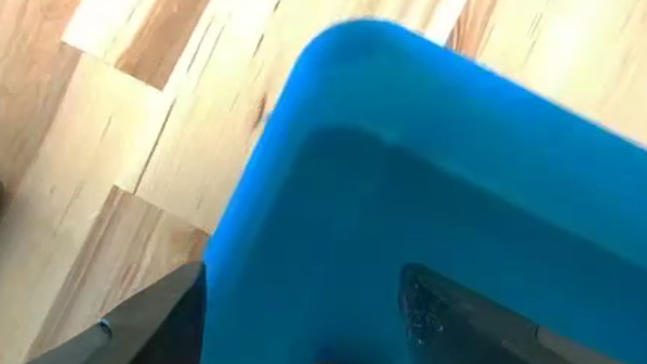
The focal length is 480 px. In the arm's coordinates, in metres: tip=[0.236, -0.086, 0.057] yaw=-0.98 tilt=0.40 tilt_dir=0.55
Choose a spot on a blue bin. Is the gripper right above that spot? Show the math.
Blue bin: pixel (502, 184)
Spot straight below the gripper: (292, 264)
Gap right in the picture ≈ 0.080 m
Gap up in the picture ≈ 0.029 m
Picture right, in the arm's axes = (cos(yaw), sin(yaw)) = (cos(-0.98), sin(-0.98)) = (0.557, -0.830)
Picture up, in the arm's axes = (-sin(yaw), cos(yaw)) = (0.830, 0.557)
Move = gap right × picture right + gap up × picture up = 0.080 × (0.557, -0.830) + 0.029 × (0.830, 0.557) = (0.069, -0.050) m
Target = tip + move = (0.236, -0.086) + (0.069, -0.050) = (0.305, -0.136) m
Length of the move = √(0.069² + (-0.050)²) = 0.085 m
Lined up (within 0.02 m)? 0.085 ≥ 0.02, so no
